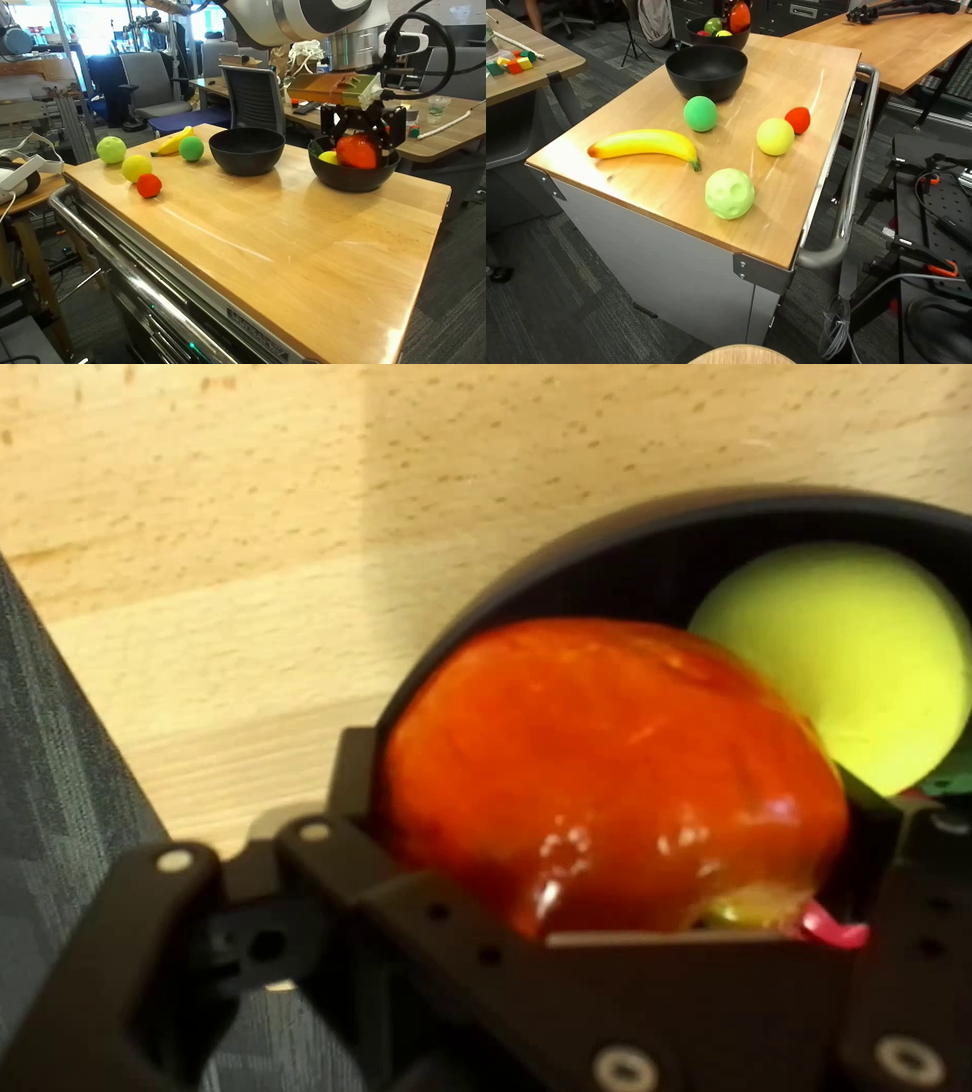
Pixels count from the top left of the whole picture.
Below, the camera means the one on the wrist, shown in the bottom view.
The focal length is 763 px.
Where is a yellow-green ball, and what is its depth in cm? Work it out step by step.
Pixel: (840, 644)
Endpoints: (760, 557), (958, 736)
Size in pixels = √((958 − 760)² + (736 − 557)²) = 267 px
True size ≈ 5.1 cm
Depth = focal length × true size / size in pixels = 763 × 5.1 / 267 = 14.6 cm
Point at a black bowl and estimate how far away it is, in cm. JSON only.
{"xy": [788, 497], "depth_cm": 12.8}
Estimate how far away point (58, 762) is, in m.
1.350
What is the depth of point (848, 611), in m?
0.145
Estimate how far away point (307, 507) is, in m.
0.196
